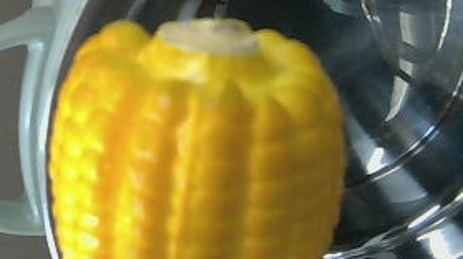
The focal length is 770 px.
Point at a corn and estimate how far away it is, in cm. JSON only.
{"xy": [194, 216], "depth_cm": 11.7}
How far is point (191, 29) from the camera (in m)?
0.13
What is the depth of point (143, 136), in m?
0.12
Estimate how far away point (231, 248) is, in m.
0.12
